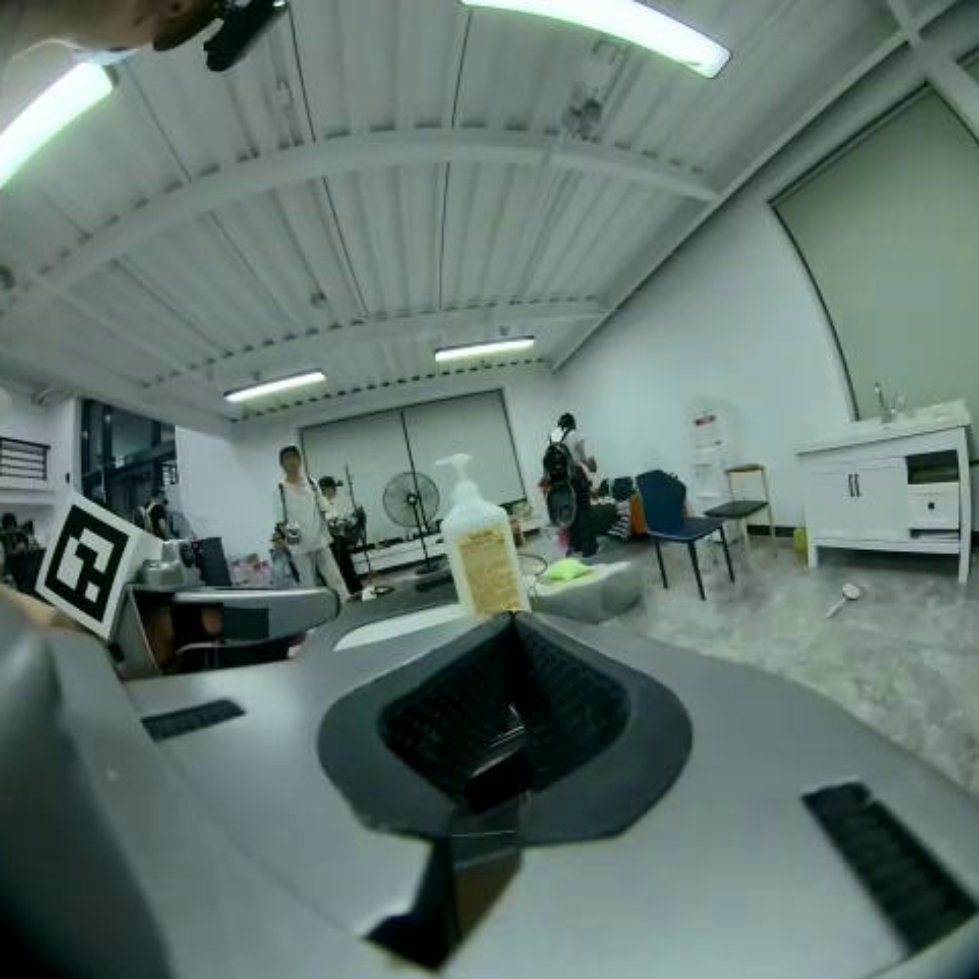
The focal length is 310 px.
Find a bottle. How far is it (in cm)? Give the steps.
Position in the image: (483, 556)
Opposite edges: (445, 543), (510, 528)
Size in pixels = sqrt((510 - 445)^2 + (543 - 528)^2) = 67 px
Actual size: about 9.7 cm
Distance from the camera = focal length * actual size / size in pixels = 310 * 9.7 / 67 = 44.9 cm
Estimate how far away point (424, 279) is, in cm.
246.5
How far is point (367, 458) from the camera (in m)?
4.439
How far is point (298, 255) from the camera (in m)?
1.697
